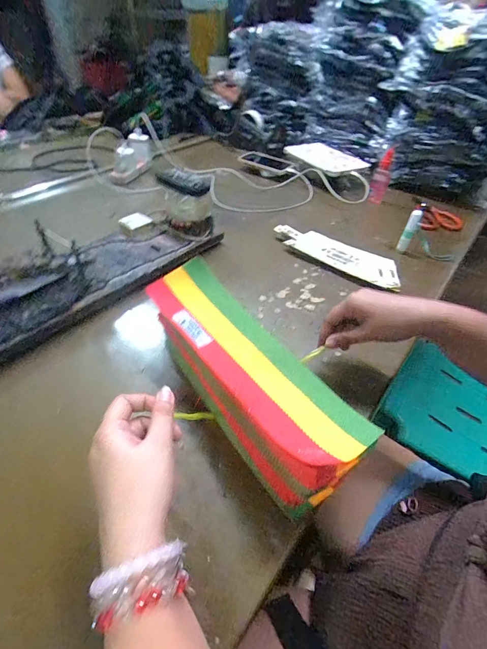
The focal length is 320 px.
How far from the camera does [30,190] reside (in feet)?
2.715

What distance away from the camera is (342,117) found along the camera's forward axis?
0.915 metres

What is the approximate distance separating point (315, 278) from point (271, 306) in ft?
0.380

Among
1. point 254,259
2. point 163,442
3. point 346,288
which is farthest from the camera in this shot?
point 254,259

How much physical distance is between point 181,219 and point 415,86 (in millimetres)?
621

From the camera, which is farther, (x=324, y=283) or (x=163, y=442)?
(x=324, y=283)

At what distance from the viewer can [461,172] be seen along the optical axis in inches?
31.11

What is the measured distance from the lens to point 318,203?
31.03 inches

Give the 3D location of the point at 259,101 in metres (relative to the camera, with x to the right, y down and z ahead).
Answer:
(0.050, -0.713, 1.039)

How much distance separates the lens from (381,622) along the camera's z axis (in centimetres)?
29.0

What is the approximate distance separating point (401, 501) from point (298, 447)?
0.837ft

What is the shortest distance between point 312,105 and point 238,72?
0.969 ft

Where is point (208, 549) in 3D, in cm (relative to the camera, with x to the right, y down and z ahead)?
(-3.1, 19.8, 28.6)

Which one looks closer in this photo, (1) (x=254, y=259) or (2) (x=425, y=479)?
(2) (x=425, y=479)

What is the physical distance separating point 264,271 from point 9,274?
1.267ft

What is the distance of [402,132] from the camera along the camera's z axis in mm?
793

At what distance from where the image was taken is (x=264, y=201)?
78.2cm

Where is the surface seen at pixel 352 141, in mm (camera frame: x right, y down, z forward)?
(314, -528, 936)

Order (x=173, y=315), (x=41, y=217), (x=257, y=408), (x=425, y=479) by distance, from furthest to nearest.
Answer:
1. (x=41, y=217)
2. (x=425, y=479)
3. (x=173, y=315)
4. (x=257, y=408)

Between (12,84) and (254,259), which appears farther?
(12,84)

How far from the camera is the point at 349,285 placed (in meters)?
0.566

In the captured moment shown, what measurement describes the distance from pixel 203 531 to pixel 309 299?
36.4 cm

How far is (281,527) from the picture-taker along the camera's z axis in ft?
0.983
